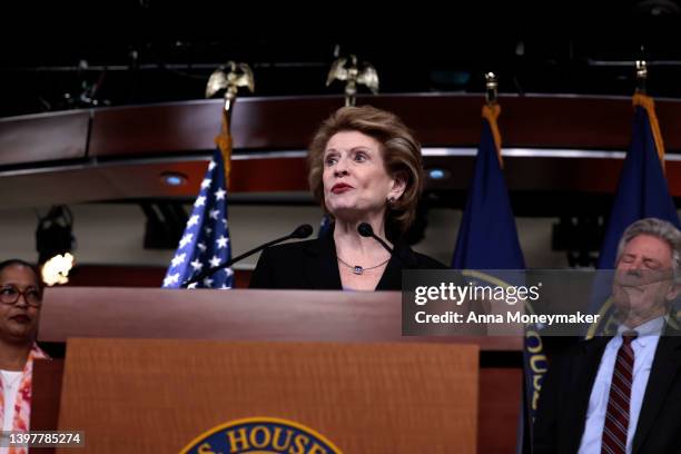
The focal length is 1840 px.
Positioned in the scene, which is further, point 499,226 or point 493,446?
point 499,226

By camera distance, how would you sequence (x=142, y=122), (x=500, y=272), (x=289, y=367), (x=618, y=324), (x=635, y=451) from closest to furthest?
(x=289, y=367) → (x=635, y=451) → (x=618, y=324) → (x=500, y=272) → (x=142, y=122)

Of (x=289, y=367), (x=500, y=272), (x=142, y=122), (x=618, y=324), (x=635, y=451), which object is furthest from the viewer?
(x=142, y=122)

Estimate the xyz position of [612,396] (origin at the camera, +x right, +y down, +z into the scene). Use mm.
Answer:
(643, 401, 4348)

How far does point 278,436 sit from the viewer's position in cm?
234

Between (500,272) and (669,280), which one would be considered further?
(500,272)

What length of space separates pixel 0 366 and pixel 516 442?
3.15 meters

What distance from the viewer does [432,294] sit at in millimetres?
2658

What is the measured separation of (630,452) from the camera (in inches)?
163

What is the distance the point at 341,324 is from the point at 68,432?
0.39 m

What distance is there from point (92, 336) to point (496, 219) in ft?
14.6

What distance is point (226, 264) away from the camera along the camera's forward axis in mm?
3367

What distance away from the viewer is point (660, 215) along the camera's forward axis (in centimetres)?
666

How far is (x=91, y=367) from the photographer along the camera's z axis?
7.97 feet

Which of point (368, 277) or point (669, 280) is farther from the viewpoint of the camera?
point (669, 280)

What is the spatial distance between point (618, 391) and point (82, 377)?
2.19 m

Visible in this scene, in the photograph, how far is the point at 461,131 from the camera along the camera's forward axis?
7746 millimetres

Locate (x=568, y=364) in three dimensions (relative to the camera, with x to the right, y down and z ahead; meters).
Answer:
(0.56, 0.34, 4.52)

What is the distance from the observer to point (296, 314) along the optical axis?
2514 millimetres

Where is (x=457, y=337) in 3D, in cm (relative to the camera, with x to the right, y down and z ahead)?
(15, 15, 242)

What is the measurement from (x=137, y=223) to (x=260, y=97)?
513 centimetres

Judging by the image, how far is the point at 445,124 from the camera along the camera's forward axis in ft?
25.5

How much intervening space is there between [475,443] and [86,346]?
54 centimetres
